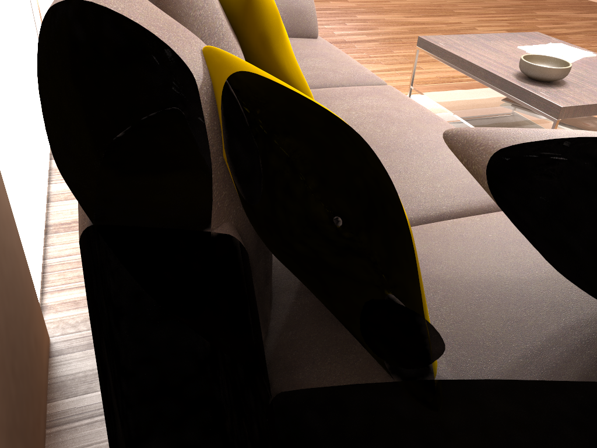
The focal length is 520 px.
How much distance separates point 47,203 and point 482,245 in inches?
73.9

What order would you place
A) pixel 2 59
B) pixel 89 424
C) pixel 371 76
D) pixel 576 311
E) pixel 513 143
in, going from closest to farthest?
pixel 513 143 → pixel 576 311 → pixel 89 424 → pixel 2 59 → pixel 371 76

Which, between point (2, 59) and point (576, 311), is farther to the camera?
point (2, 59)

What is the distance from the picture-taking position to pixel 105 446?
1349 millimetres

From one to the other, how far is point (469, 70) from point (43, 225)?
2089mm

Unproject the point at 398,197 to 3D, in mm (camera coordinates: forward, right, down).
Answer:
(910, 176, -47)

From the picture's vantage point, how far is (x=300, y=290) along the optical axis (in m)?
1.07

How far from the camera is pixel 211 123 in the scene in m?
0.89

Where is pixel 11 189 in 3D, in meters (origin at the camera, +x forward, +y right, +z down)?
(1.61, -0.89, -0.11)

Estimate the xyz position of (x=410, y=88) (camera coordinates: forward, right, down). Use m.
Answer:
(3.09, 0.67, -0.81)

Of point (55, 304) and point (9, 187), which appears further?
point (55, 304)

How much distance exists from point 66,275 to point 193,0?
1.12 m

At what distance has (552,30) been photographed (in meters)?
5.89

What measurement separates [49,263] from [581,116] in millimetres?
2204

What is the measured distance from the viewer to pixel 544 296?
1038 millimetres

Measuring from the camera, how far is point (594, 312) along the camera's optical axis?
3.30 feet

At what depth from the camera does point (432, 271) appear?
1108 mm

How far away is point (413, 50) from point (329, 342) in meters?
4.39

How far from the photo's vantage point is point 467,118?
2707 millimetres

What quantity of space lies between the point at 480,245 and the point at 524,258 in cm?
10

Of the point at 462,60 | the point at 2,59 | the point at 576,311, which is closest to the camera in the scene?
the point at 576,311

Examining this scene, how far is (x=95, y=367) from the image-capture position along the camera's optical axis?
1.56m

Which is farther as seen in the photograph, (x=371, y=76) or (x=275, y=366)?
(x=371, y=76)
